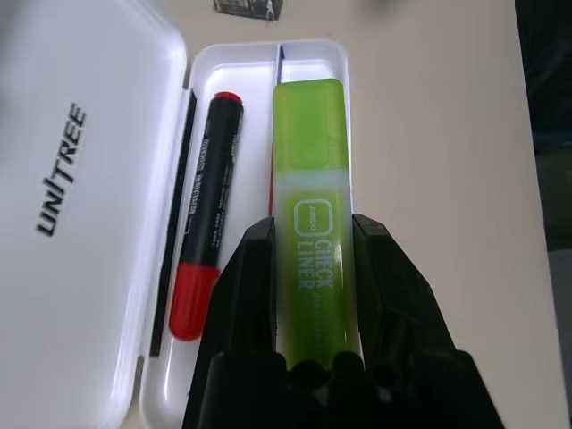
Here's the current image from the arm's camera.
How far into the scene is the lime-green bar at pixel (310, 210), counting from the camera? 10.6 cm
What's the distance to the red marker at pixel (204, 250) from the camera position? 15.5 cm
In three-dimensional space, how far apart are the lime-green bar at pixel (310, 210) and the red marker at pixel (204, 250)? 6.8 cm
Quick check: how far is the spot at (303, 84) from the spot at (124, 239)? 10.0 cm
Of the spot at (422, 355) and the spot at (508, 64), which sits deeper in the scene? the spot at (508, 64)
